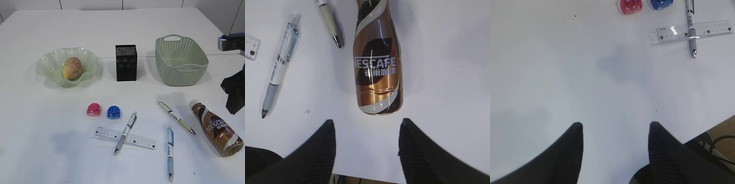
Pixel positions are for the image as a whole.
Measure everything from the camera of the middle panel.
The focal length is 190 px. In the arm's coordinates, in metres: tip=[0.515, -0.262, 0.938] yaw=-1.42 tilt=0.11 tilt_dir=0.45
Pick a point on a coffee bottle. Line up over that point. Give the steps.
Coffee bottle: at (377, 61)
Going straight down, the gripper lands at: (367, 81)
Offset right in the picture ≈ 0.011 m
Offset up in the picture ≈ 0.023 m
Picture right, in the arm's axes = (cos(yaw), sin(yaw)) = (cos(-1.42), sin(-1.42)) = (0.150, -0.989)
Picture up, in the arm's axes = (-sin(yaw), cos(yaw)) = (0.989, 0.150)
Move = offset right * picture right + offset up * picture up = 0.011 * (0.150, -0.989) + 0.023 * (0.989, 0.150) = (0.024, -0.007) m
Target = tip + move = (0.515, -0.262) + (0.024, -0.007) = (0.539, -0.269) m
Length of the move = sqrt(0.024^2 + (-0.007)^2) = 0.025 m
Lined up to begin with (within 0.02 m)? 0.025 >= 0.02, so no
